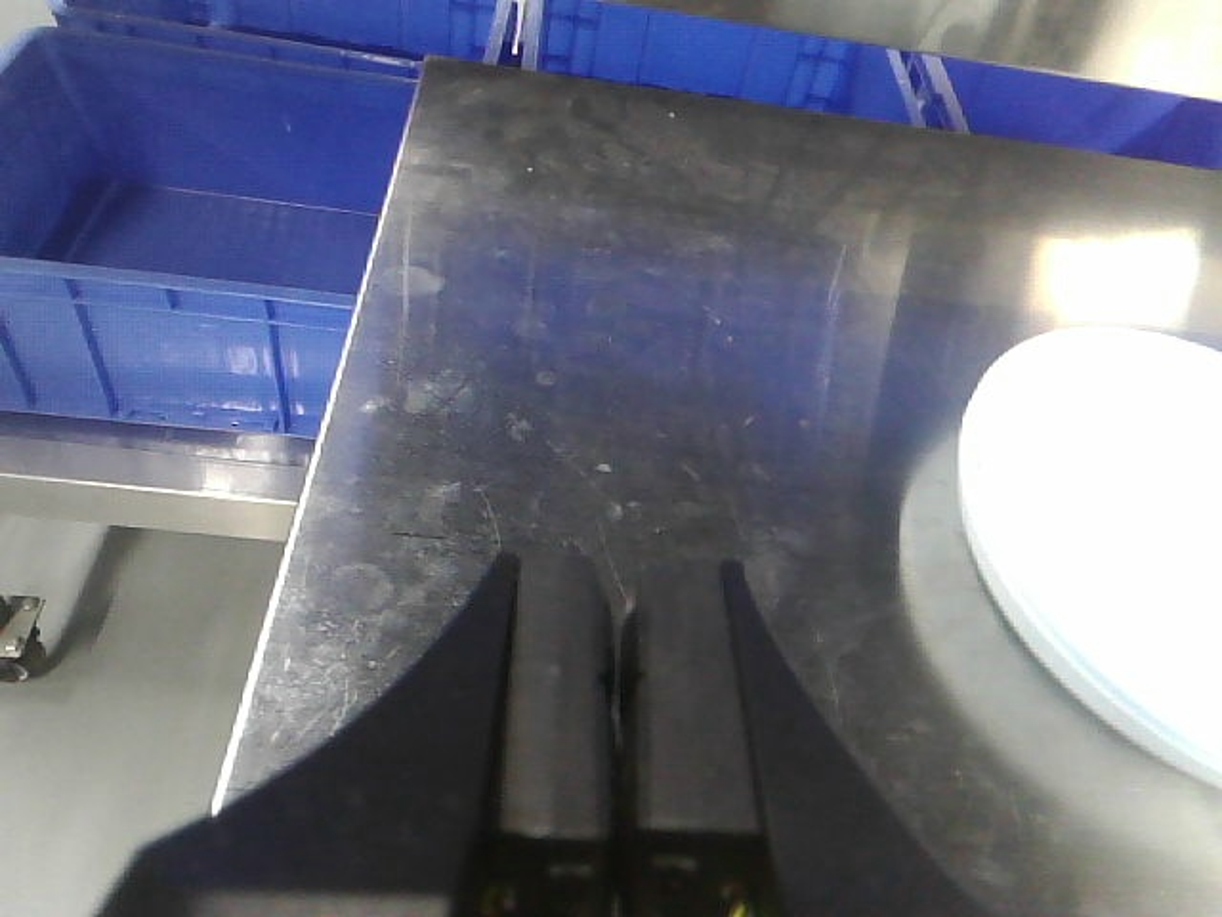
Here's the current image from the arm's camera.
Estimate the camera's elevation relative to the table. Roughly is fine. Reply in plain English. It's 24 centimeters up.
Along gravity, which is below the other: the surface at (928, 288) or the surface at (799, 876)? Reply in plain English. The surface at (928, 288) is lower.
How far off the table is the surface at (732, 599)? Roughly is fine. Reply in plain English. Its height is 15 centimeters.
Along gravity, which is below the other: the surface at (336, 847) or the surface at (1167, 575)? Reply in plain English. The surface at (1167, 575) is lower.
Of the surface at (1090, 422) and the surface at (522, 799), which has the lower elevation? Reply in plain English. The surface at (1090, 422) is lower.
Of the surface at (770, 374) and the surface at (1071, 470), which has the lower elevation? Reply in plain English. It's the surface at (770, 374).
